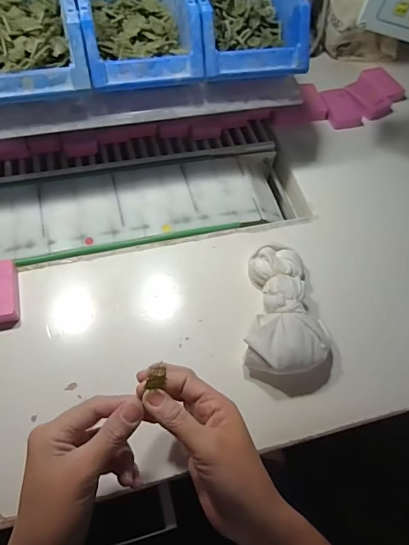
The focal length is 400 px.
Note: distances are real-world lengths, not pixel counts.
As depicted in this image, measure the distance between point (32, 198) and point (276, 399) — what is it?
380mm

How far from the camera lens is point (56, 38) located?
43.1 cm

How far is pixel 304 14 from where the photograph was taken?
45.4 cm

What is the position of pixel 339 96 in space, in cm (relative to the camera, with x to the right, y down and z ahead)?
(21.1, -27.7, 64.2)

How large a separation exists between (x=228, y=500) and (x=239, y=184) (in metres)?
0.396

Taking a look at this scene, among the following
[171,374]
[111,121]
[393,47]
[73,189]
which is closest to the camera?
[171,374]

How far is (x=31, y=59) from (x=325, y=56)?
0.535 metres

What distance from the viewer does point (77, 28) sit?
40.1cm

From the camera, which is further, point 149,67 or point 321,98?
point 321,98

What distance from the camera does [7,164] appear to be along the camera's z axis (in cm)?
53.7

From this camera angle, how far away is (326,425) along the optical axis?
40.8 centimetres

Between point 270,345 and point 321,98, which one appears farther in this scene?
point 321,98

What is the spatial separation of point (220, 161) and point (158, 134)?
9.8 centimetres

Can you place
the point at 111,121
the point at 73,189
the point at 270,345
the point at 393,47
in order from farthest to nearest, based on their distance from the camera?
1. the point at 393,47
2. the point at 73,189
3. the point at 111,121
4. the point at 270,345

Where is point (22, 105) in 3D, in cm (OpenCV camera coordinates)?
(-20.1, -18.3, 43.9)

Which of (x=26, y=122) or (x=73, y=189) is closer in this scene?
(x=26, y=122)

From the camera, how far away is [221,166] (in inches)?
22.33

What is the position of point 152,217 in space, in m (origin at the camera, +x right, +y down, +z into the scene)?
(-0.066, -0.068, 0.505)

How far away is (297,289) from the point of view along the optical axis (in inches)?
17.36

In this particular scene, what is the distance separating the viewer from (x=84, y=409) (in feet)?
0.967

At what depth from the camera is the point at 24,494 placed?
0.268 meters

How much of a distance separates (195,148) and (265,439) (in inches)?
15.82

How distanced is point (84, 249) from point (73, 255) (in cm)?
1.5
